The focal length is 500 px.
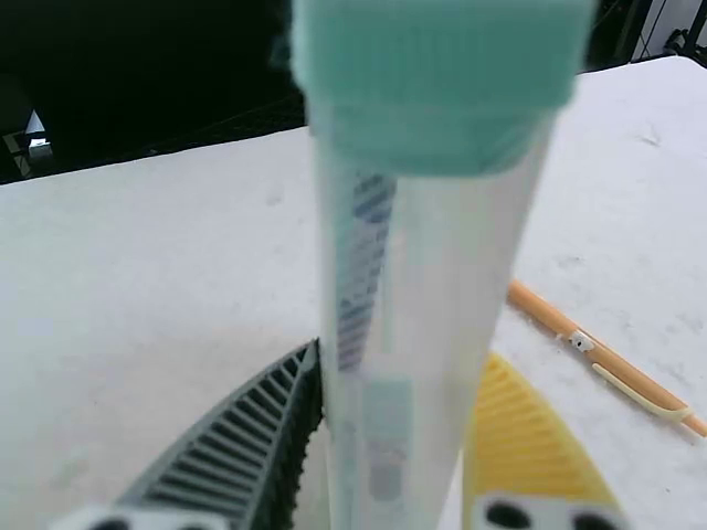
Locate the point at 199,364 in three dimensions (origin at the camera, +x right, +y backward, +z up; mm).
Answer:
(-90, -292, -58)

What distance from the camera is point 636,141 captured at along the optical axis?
48.5cm

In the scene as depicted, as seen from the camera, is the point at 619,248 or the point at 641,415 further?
the point at 619,248

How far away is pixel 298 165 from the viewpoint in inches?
18.13

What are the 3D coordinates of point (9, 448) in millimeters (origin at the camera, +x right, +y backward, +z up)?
(-176, -255, -94)

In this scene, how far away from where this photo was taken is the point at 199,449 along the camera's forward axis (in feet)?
0.293

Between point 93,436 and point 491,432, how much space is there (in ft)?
0.762

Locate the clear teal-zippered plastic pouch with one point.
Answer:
[443, 243]

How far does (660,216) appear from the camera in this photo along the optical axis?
39.1cm

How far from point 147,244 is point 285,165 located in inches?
5.77

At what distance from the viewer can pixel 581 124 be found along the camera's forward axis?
51.4cm

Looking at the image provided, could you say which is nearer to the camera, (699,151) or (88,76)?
(699,151)

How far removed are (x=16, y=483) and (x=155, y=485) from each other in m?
0.218

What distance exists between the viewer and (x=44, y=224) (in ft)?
1.311

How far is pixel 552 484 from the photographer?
0.280ft

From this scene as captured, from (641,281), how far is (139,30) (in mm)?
599

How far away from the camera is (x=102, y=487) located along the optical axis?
238mm

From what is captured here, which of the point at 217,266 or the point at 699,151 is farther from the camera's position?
the point at 699,151
